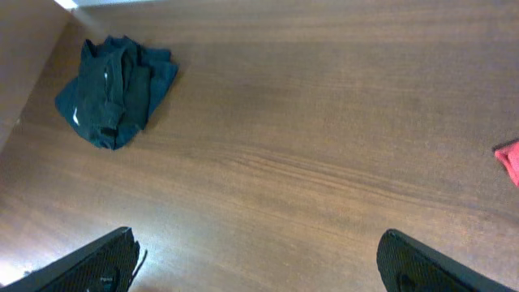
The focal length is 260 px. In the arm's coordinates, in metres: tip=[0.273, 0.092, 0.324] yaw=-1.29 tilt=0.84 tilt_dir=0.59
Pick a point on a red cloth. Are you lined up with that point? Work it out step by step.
Red cloth: pixel (507, 153)
Going straight down, the gripper lands at: (332, 244)
Gap right in the image ≈ 0.236 m
Gap up in the image ≈ 0.112 m
Image right, in the arm's axes = (cos(yaw), sin(yaw)) = (cos(-1.29), sin(-1.29)) = (0.277, -0.961)
Image up, in the arm's axes = (-sin(yaw), cos(yaw)) = (0.961, 0.277)
Move = gap right × image right + gap up × image up = 0.236 × (0.277, -0.961) + 0.112 × (0.961, 0.277) = (0.173, -0.196) m
New position = tip + move = (0.273, 0.092) + (0.173, -0.196) = (0.446, -0.104) m
Length of the move = √(0.173² + (-0.196)²) = 0.261 m
Lined up (within 0.02 m)? 0.261 ≥ 0.02, so no
